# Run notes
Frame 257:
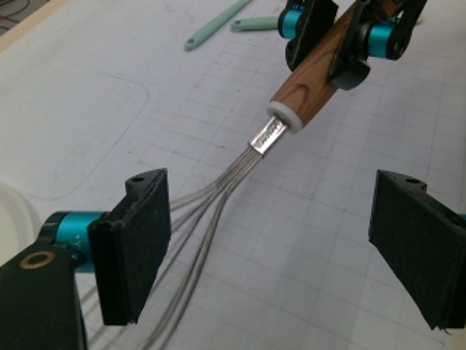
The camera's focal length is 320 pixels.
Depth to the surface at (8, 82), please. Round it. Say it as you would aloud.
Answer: fourteen inches
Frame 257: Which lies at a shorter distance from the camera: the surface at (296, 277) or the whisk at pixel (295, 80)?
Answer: the whisk at pixel (295, 80)
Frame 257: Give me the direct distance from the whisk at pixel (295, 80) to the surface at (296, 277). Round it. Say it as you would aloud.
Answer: five inches
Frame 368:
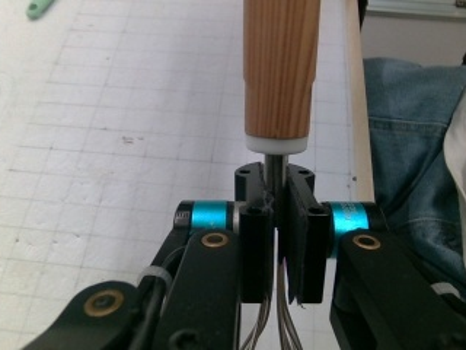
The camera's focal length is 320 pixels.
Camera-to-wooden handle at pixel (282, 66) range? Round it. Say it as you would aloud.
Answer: three inches
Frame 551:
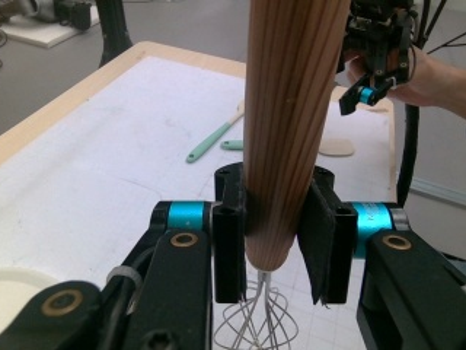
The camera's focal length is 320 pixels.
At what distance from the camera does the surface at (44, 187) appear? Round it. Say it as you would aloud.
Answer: sixteen inches
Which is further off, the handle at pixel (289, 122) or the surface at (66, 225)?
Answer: the surface at (66, 225)
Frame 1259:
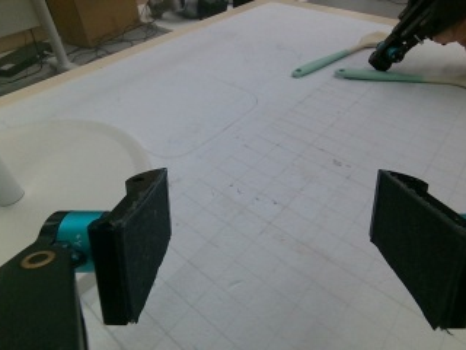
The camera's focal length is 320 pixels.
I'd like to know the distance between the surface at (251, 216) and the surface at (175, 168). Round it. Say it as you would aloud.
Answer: three inches
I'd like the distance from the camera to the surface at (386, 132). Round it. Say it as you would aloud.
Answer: twelve inches
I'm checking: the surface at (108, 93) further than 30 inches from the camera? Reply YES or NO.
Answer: NO
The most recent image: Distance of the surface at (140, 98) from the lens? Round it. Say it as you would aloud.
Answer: fourteen inches
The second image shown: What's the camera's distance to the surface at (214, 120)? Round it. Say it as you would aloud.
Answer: nine inches
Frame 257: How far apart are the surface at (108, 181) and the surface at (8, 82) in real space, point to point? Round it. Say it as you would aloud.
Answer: eight inches
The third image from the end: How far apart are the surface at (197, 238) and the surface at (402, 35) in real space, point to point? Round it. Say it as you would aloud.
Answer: fifty-two inches
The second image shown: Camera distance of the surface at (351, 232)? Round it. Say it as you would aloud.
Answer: three inches
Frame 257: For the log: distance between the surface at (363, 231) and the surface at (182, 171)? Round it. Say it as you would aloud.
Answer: six inches
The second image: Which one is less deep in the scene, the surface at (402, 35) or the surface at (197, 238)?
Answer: the surface at (197, 238)
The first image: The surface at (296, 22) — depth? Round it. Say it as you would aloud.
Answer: seven inches
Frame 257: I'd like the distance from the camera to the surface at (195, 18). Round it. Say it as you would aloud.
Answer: fifteen inches
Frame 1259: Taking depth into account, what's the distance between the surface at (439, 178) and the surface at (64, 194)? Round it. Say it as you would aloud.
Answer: twelve inches
